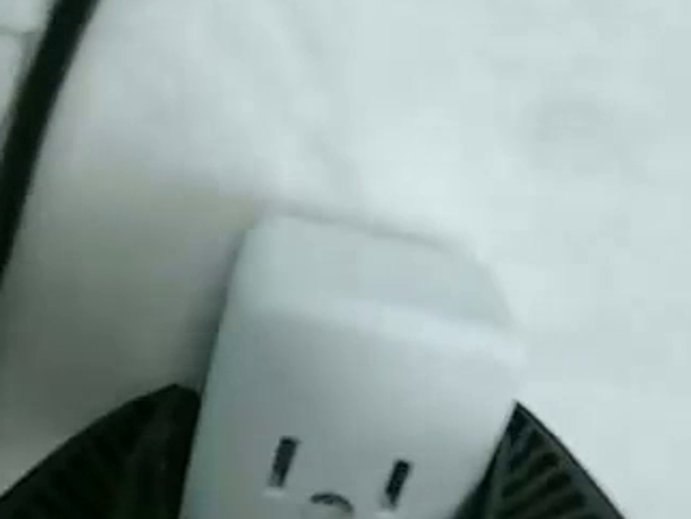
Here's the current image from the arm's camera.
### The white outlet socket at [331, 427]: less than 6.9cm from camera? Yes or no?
no

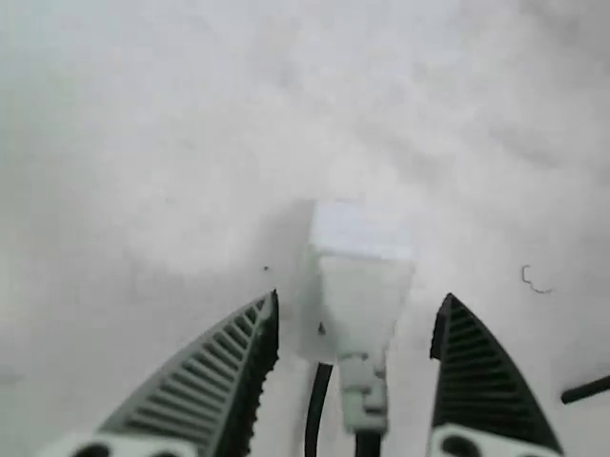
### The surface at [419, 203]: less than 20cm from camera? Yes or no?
yes

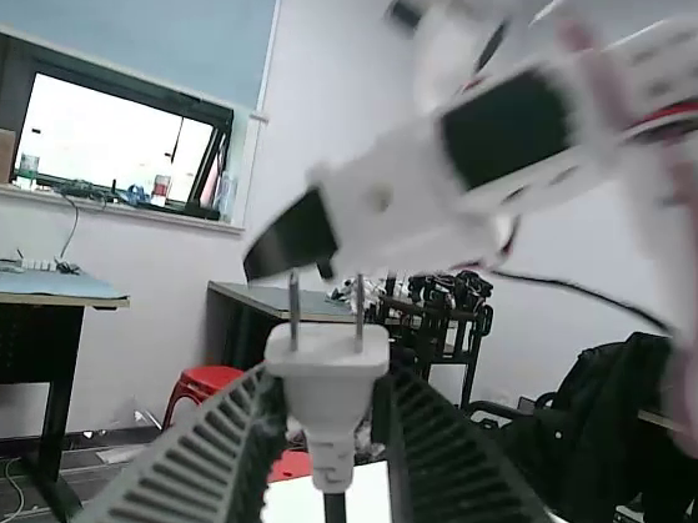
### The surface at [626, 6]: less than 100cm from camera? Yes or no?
no

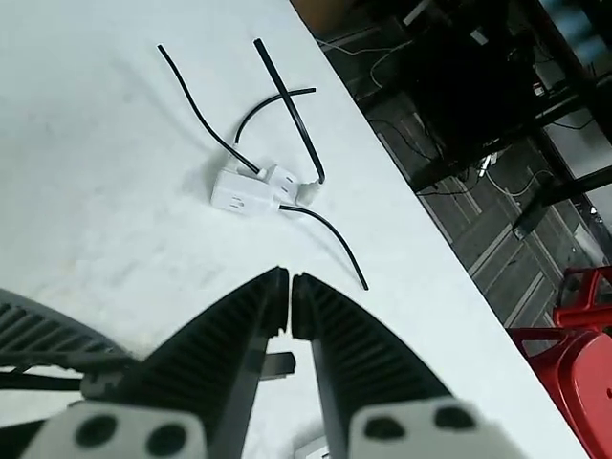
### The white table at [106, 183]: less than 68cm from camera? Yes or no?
yes

